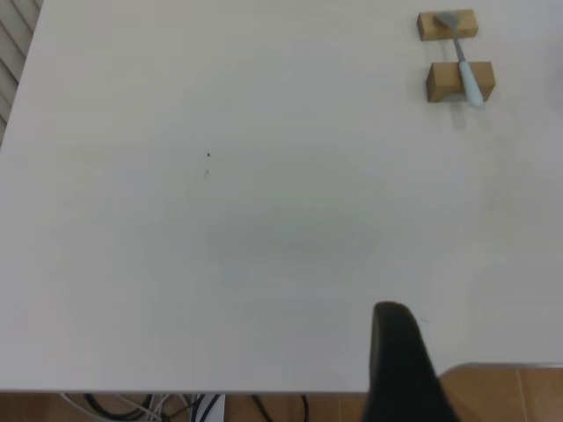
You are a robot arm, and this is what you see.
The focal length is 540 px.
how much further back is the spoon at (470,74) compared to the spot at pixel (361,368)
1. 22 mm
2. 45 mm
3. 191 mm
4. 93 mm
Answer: 4. 93 mm
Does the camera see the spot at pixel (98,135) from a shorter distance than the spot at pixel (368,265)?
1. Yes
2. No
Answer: 2. No
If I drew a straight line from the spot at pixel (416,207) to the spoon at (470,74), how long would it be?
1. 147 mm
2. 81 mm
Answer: 1. 147 mm
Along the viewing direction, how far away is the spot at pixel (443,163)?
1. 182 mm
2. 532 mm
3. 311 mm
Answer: 2. 532 mm
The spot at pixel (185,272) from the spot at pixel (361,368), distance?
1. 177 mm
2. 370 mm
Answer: 1. 177 mm
